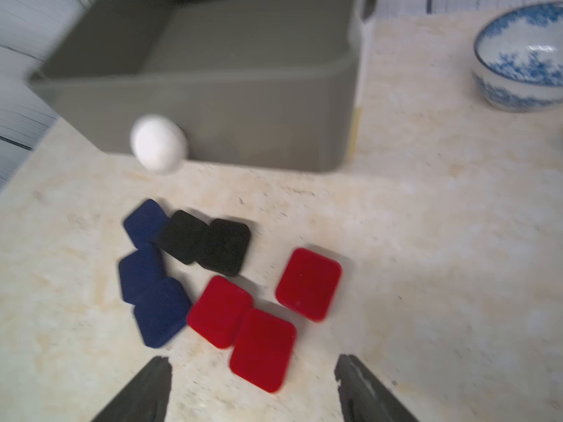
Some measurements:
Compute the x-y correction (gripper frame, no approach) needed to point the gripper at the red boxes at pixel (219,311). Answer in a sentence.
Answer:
Shift 3.7 centimetres to the left and 9.4 centimetres down.
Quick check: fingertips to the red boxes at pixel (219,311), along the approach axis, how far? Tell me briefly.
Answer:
Approximately 11.4 centimetres.
